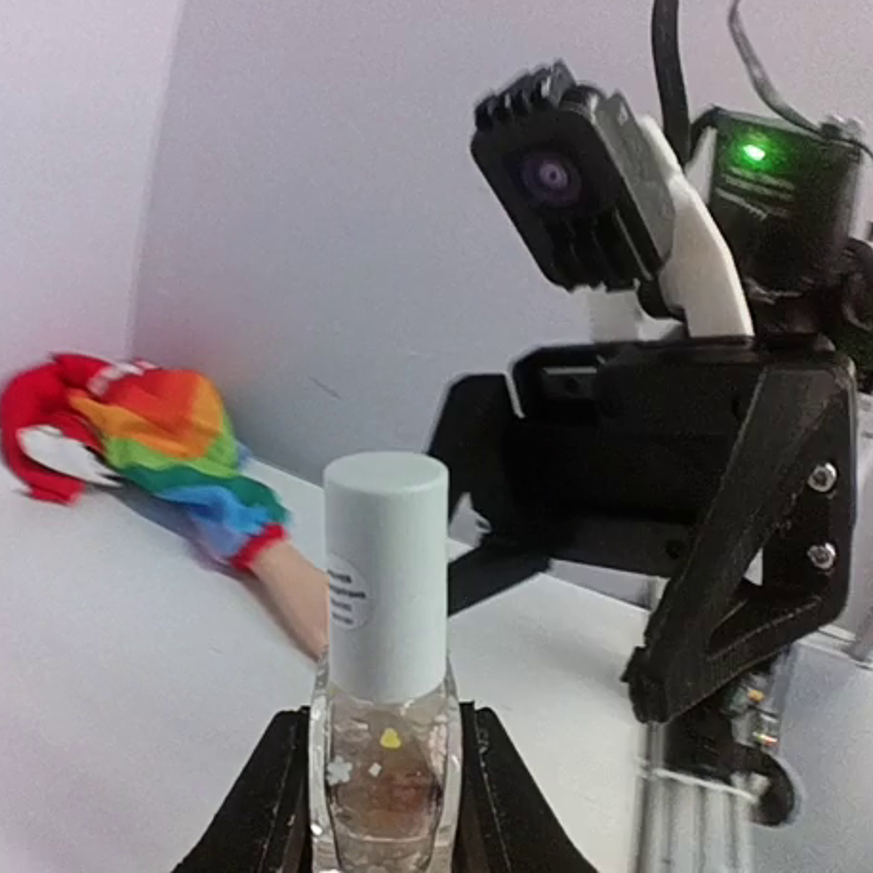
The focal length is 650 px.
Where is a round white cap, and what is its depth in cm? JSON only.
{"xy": [387, 500], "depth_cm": 7.4}
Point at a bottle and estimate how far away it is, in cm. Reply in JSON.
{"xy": [387, 711], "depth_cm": 7.6}
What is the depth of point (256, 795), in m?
0.065
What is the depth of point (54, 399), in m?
0.671
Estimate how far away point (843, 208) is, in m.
0.172
